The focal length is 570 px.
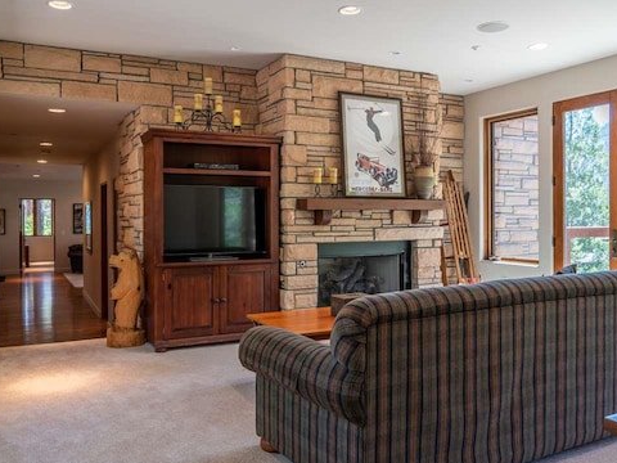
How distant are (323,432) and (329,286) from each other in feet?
12.1

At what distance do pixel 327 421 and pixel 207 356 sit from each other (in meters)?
2.80

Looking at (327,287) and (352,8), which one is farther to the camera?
(327,287)

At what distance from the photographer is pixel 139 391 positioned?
156 inches

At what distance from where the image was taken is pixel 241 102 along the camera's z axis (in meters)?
6.04

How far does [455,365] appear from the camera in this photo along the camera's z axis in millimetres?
2266

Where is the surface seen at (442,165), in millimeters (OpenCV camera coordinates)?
(1710, -841, 7275)

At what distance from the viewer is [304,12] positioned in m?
4.35

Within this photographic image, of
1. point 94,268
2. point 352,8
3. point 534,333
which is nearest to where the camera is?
point 534,333

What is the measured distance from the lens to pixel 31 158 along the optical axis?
10.0m

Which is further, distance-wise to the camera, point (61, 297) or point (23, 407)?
point (61, 297)

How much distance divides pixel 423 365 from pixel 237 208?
3.70 meters

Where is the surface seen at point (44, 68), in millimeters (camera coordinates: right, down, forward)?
(-2371, -1460, 5182)

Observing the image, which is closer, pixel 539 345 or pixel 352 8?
pixel 539 345

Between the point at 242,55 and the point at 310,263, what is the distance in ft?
6.90

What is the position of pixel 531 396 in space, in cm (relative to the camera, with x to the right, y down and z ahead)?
(97, 72, 249)

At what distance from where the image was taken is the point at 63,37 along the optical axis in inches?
195

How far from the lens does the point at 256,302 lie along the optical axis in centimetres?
551

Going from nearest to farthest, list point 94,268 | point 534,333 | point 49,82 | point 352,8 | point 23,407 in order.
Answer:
point 534,333
point 23,407
point 352,8
point 49,82
point 94,268

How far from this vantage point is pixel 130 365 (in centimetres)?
469

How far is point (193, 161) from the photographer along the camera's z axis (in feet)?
18.8

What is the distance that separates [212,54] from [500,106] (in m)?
3.50

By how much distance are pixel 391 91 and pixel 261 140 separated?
62.4 inches
